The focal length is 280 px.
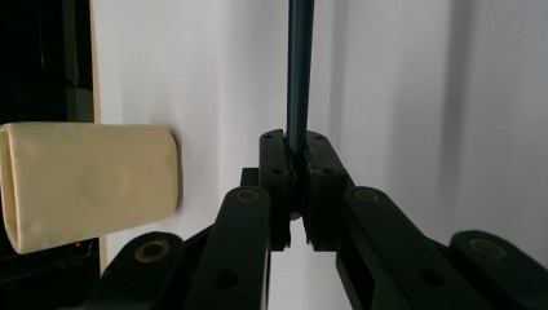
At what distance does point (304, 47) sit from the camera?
8.7cm

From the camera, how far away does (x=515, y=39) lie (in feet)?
0.33

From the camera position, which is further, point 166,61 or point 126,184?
point 166,61

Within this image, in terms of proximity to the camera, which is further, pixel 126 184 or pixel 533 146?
pixel 126 184

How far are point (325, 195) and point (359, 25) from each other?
9.7 centimetres

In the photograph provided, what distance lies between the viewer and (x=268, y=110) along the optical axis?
0.584 feet

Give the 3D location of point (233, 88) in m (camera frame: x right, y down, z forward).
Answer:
(-0.028, -0.047, 0.198)

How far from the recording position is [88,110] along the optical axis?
977 mm

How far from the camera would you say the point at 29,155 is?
0.17 m

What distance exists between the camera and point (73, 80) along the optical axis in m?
0.93

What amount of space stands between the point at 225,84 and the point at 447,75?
0.14m

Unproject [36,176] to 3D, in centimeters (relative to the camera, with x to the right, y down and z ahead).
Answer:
(-14.3, 1.3, 16.8)

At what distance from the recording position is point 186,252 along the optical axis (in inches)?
2.48

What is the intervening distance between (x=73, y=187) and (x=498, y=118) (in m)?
0.23

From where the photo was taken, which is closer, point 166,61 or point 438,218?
point 438,218

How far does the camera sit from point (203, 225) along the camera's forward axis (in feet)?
0.75

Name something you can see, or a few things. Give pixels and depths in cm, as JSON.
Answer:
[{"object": "thin dark rod", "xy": [299, 78], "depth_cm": 9.0}]

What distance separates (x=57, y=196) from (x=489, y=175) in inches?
9.08
